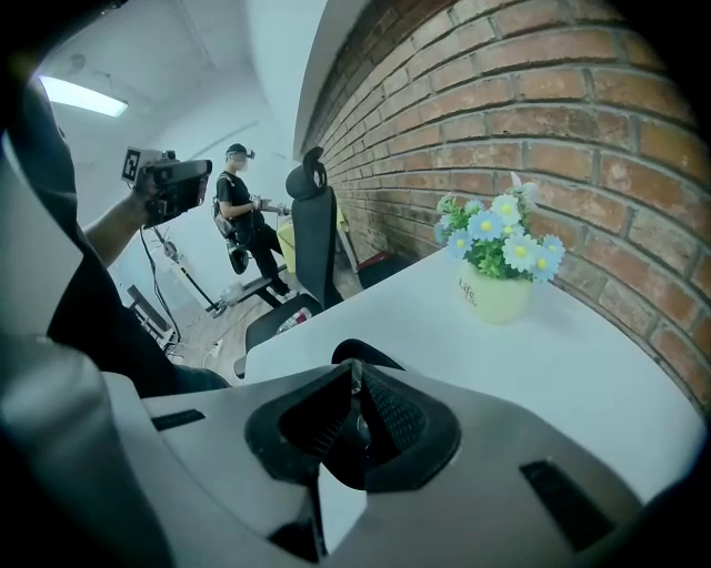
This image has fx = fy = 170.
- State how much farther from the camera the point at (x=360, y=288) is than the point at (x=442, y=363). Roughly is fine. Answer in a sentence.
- Along the viewing axis, the point at (x=360, y=288) lies beyond the point at (x=442, y=363) by 141 centimeters.
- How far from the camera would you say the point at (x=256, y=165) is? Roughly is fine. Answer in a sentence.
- As far as I can tell, the point at (x=256, y=165) is 176 centimeters from the camera.
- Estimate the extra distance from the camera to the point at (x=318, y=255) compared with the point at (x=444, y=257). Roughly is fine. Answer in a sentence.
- Subtracting the depth of the point at (x=444, y=257) from that of the point at (x=318, y=255) gives 24 centimeters.
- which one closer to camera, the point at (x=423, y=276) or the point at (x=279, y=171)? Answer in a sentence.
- From the camera's viewpoint, the closer of the point at (x=423, y=276) and the point at (x=279, y=171) is the point at (x=423, y=276).
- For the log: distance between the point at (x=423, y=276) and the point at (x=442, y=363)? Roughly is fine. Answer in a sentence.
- In the real scene, the point at (x=423, y=276) and the point at (x=442, y=363) are separated by 20 centimeters, point to point.
